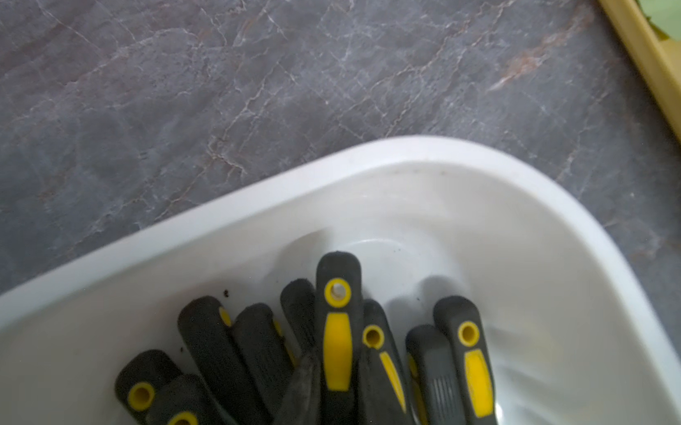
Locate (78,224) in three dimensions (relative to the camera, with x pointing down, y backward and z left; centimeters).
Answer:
(0.5, -11.6, 11.2)

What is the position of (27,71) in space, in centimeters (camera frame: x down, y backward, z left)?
(-6.1, -12.3, 14.3)

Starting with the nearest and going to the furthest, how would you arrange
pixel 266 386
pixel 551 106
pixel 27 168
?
pixel 266 386
pixel 27 168
pixel 551 106

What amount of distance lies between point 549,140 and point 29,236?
23.9cm

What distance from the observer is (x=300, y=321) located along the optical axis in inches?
4.00

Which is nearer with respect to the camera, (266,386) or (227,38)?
(266,386)

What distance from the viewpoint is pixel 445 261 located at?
0.385 ft

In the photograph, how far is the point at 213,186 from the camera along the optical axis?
122 millimetres

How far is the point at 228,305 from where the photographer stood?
0.116 metres

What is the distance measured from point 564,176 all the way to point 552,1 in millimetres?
91

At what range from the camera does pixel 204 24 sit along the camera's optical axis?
13.1cm

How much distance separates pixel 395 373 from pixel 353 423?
0.084 ft

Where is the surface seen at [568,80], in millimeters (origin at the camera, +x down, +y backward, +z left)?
(-64, -141, -117)

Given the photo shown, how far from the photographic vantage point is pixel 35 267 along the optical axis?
0.113 m

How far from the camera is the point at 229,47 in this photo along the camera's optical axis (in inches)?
5.14

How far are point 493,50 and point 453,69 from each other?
0.024 meters

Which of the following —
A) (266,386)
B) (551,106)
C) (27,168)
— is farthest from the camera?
(551,106)

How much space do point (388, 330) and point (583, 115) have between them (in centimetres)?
14.0

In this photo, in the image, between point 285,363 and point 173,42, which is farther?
point 173,42

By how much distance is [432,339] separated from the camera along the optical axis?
0.345ft

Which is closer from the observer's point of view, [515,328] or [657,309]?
[515,328]

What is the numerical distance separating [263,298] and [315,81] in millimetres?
97

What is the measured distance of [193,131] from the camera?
0.409 feet
